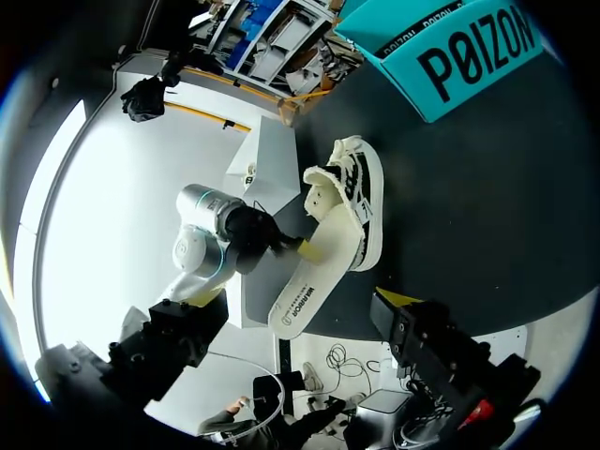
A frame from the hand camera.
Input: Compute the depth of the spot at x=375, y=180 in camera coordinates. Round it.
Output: 32 centimeters
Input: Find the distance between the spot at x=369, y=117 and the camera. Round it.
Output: 38 centimeters
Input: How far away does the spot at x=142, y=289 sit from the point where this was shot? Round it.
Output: 110 centimeters
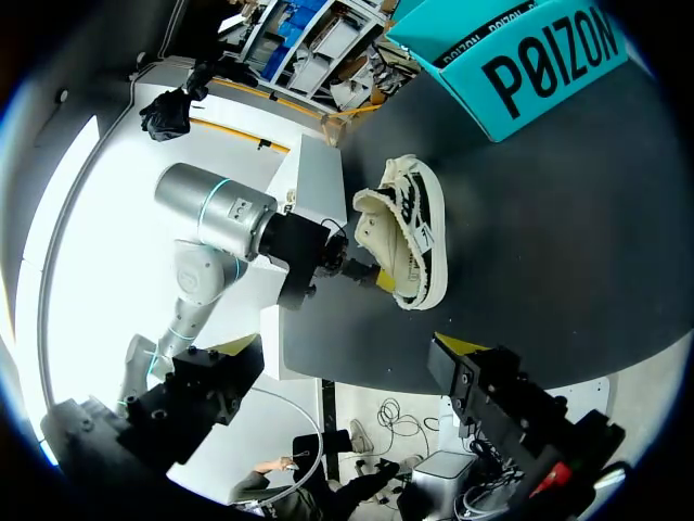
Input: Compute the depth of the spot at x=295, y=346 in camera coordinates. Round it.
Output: 67 centimeters
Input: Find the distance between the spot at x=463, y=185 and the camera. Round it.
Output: 31 centimeters
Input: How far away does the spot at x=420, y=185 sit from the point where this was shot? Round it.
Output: 33 centimeters
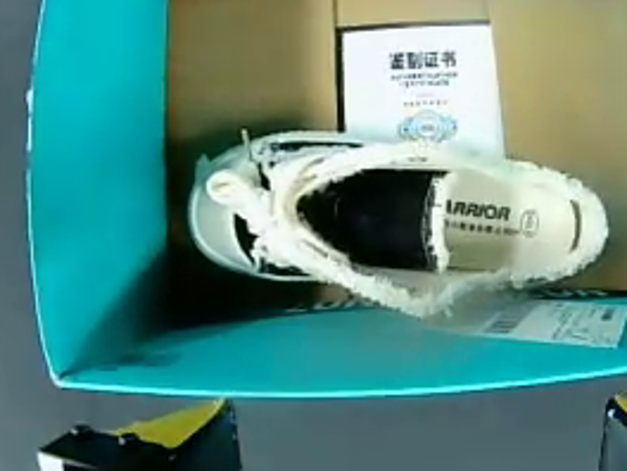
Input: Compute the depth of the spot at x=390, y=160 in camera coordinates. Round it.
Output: 24 centimeters
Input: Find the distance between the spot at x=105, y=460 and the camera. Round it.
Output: 8 centimeters
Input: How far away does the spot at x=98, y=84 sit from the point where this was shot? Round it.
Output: 29 centimeters
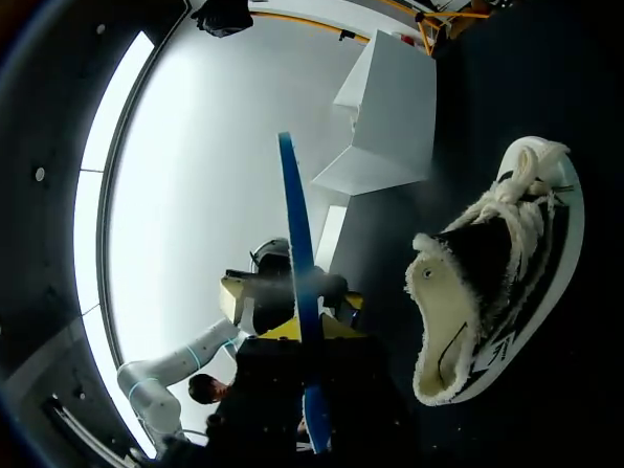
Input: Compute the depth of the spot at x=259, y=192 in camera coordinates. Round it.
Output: 150 centimeters
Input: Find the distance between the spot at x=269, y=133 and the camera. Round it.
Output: 142 centimeters
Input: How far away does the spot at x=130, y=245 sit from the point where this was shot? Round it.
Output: 139 centimeters
